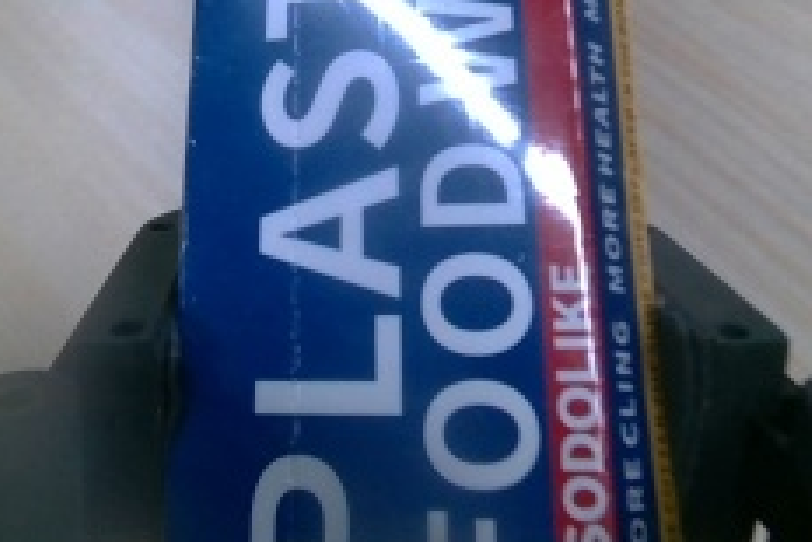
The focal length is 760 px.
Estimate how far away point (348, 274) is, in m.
0.066
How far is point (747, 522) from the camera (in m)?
0.067
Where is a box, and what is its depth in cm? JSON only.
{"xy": [407, 148], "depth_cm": 6.8}
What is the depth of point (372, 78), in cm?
7.0
